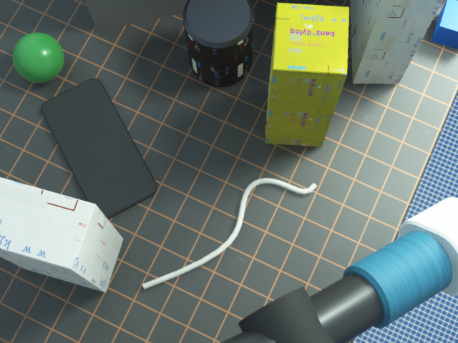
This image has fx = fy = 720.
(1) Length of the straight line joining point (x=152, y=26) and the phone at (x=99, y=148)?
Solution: Around 16.6 cm
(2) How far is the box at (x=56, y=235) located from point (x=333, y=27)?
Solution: Around 30.4 cm
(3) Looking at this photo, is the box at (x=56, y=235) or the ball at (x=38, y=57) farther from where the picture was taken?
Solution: The ball
